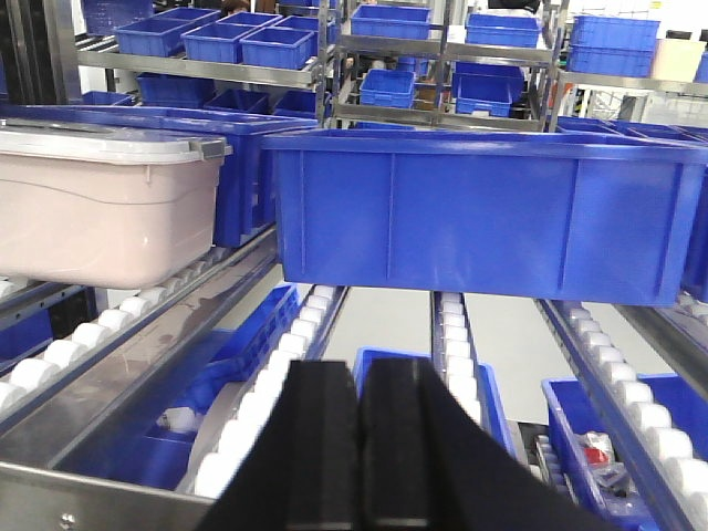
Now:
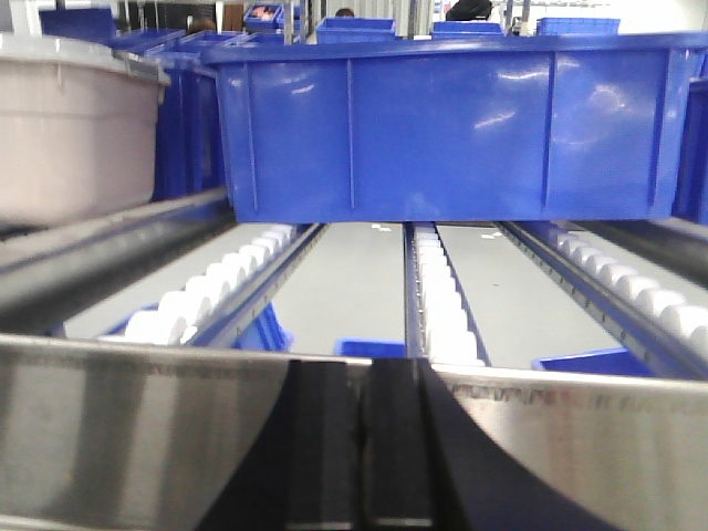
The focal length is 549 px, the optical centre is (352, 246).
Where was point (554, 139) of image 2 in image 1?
[573, 232]
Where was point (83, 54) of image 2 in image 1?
[167, 154]
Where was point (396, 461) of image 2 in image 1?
on the gripper
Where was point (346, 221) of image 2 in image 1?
[382, 286]
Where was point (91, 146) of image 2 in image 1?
[168, 225]
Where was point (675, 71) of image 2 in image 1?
[687, 182]
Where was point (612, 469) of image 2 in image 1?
out of view
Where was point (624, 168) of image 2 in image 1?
[634, 261]
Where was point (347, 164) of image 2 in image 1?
[386, 239]
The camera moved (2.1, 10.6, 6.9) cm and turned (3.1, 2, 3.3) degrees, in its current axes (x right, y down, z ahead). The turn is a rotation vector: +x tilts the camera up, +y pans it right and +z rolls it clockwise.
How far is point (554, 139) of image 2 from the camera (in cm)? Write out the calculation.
Same point in image 1: (573, 232)
Lens distortion: small
Corrected for the turn = (573, 232) rotated by (-3.1, -2, -3.3) degrees = (551, 250)
Parallax in y = 250 - 139 = 111 px
Pixels from centre = 250 - 246 = 4 px
Depth = (focal length * move down - pixels from centre * move ahead) / parallax = (549 * 10.6 - 4 * 6.9) / 111 = (5819.4 - 27.6) / 111 = 5791.8 / 111 = 52.2 cm
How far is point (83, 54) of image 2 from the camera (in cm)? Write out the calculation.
Same point in image 1: (167, 154)
Lens distortion: small
Corrected for the turn = (167, 154) rotated by (-3.1, -2, -3.3) degrees = (143, 195)
Parallax in y = 195 - 54 = 141 px
Pixels from centre = 195 - 246 = -51 px
Depth = (focal length * move down - pixels from centre * move ahead) / parallax = (549 * 10.6 - (-51) * 6.9) / 141 = (5819.4 - (-351.9)) / 141 = 6171.3 / 141 = 43.8 cm
